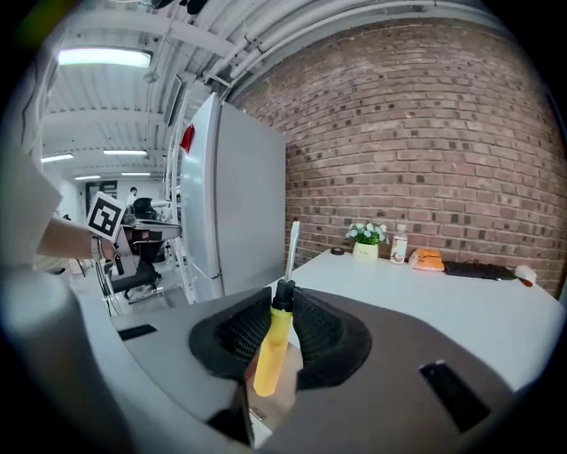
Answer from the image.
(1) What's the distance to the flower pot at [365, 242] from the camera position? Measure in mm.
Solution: It's about 573 millimetres away.
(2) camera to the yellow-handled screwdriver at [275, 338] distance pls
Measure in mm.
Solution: It's 101 millimetres away.
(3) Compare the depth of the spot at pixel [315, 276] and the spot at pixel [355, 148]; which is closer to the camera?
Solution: It's the spot at pixel [315, 276].
